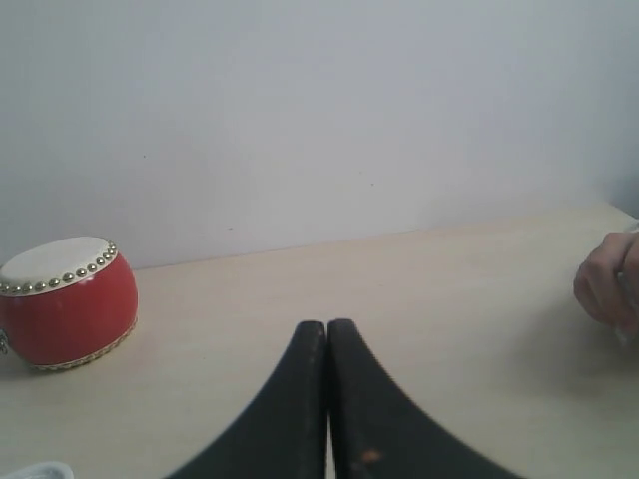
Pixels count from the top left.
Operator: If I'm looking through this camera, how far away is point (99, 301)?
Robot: 0.504 m
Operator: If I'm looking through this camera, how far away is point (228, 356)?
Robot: 0.498 m
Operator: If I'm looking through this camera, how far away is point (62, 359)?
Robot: 0.502 m
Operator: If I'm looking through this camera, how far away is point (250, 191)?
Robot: 0.670 m
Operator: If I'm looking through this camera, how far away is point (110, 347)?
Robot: 0.531 m
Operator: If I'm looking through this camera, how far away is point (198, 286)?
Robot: 0.640 m
